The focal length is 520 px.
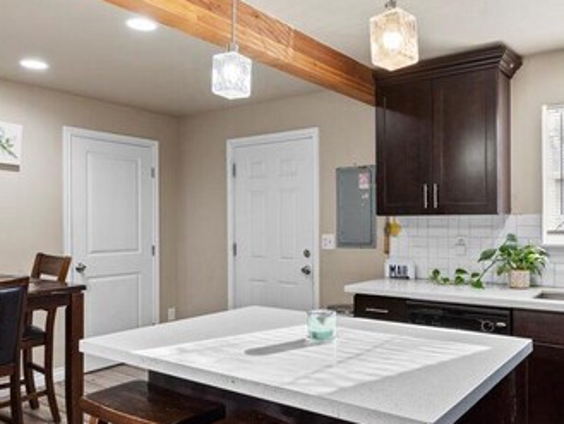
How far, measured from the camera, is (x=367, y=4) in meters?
2.64

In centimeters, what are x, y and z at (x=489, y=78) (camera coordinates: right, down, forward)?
(129, -83, 319)

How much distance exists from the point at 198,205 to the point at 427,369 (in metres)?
4.17

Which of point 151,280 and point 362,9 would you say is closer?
point 362,9

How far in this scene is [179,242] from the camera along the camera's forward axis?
5506 millimetres

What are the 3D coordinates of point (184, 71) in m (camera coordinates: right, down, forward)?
(-0.69, -1.00, 3.92)

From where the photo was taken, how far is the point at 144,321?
512 cm

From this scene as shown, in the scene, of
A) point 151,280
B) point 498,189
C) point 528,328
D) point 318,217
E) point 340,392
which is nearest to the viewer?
point 340,392

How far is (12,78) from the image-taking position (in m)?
4.20

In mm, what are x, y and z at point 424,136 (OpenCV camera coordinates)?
(959, -500, 3453)

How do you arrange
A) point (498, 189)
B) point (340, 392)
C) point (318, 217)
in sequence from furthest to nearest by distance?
point (318, 217)
point (498, 189)
point (340, 392)

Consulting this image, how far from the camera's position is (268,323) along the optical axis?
2161 millimetres

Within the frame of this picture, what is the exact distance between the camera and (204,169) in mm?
5301

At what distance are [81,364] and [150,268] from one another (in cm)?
193

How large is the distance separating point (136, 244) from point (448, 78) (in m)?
3.24

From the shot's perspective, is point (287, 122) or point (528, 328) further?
point (287, 122)

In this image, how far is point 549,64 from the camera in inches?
127

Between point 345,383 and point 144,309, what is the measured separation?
4139 mm

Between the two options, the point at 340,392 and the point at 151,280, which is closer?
the point at 340,392

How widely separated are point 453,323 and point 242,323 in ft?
4.50

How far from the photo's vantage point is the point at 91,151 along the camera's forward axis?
4.78m

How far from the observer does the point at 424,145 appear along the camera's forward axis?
346 cm

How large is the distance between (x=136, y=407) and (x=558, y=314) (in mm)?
2101
